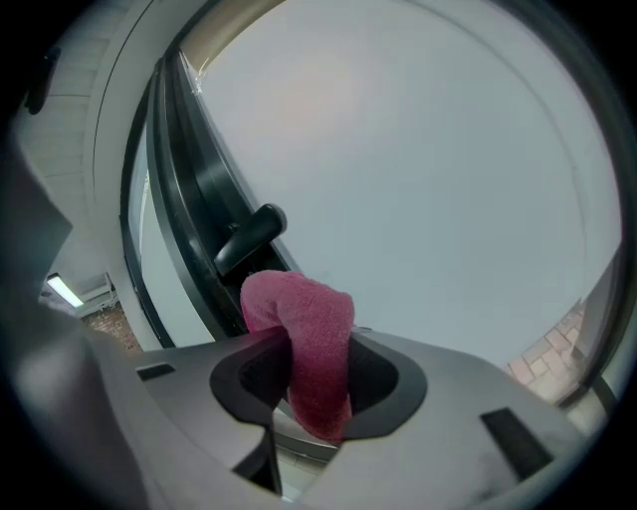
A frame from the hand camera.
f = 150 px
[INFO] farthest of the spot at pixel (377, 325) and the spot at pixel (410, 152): The spot at pixel (377, 325).
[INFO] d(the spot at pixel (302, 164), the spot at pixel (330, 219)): 7.2 cm.
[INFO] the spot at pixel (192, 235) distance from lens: 17.6 cm.
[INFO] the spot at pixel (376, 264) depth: 15.6 cm.
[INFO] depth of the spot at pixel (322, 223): 16.3 cm.
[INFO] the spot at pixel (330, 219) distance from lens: 16.0 cm.
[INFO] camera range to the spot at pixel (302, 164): 15.7 cm.
